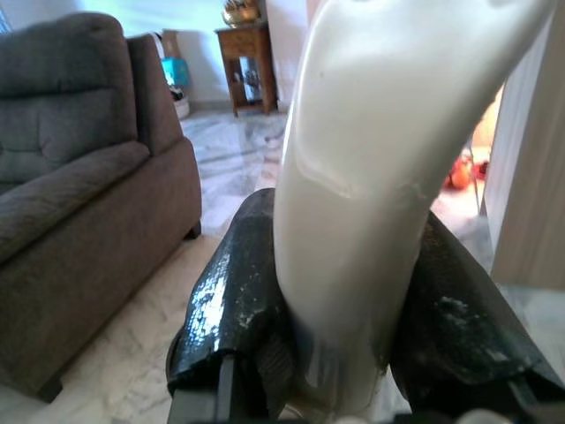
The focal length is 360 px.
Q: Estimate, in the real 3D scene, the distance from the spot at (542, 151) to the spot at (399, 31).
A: 106.0 centimetres.
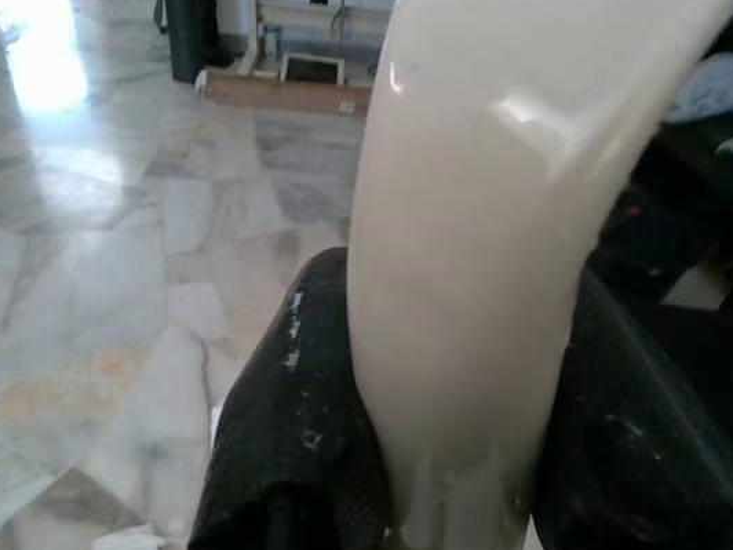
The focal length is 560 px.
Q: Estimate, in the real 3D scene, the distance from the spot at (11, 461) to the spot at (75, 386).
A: 15.3 centimetres.
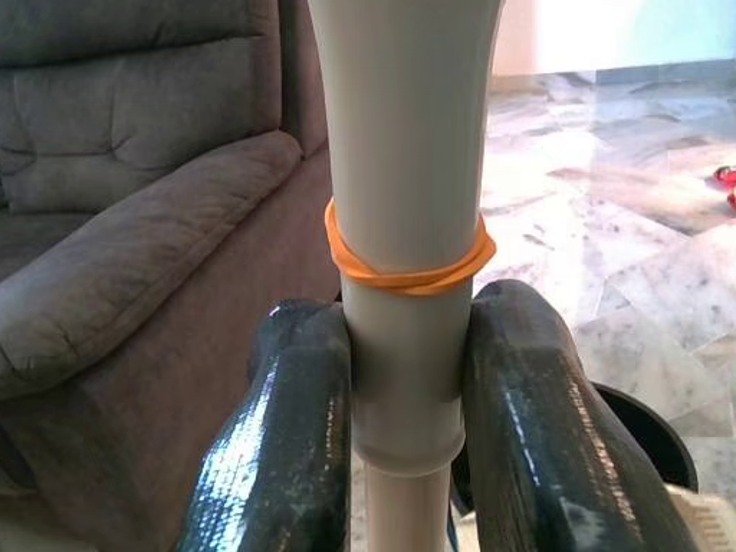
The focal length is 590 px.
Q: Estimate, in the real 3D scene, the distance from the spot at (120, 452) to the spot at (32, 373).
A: 18.5 centimetres.
